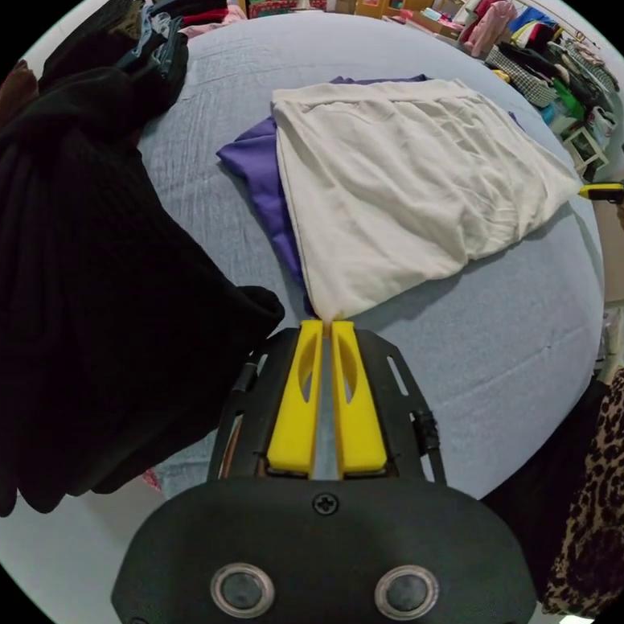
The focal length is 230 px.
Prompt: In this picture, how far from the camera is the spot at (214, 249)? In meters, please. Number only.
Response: 0.219

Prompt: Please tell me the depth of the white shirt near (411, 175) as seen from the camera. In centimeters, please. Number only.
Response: 22.3

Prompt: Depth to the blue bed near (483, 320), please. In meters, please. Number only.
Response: 0.203

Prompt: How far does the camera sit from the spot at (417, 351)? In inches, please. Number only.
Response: 7.9

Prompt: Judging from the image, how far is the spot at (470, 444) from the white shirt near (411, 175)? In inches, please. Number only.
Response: 12.6

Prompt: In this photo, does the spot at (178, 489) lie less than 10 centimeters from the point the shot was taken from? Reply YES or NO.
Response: NO

